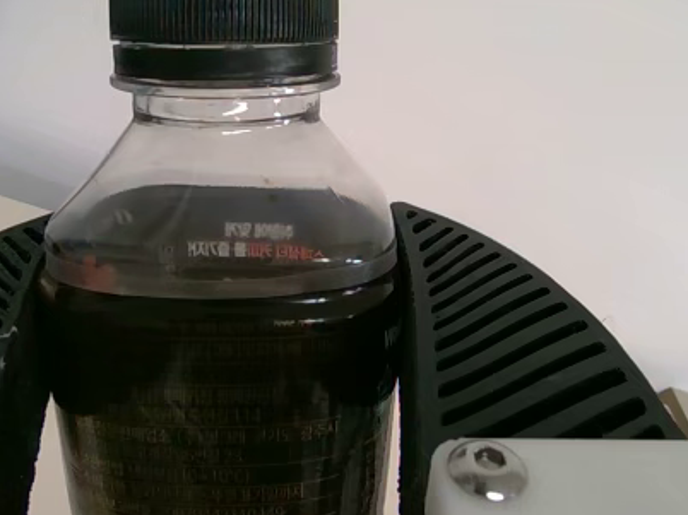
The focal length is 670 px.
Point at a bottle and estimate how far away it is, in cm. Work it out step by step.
Pixel: (225, 459)
Opposite edges: (45, 307), (399, 307)
Apparent span = 399 - 45 = 354 px
Real span ≈ 5.5 cm
Depth = focal length · real span / apparent span = 670 · 5.5 / 354 = 10.4 cm
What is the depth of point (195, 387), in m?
0.10
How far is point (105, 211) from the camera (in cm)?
10.3
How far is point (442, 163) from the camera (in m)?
0.60
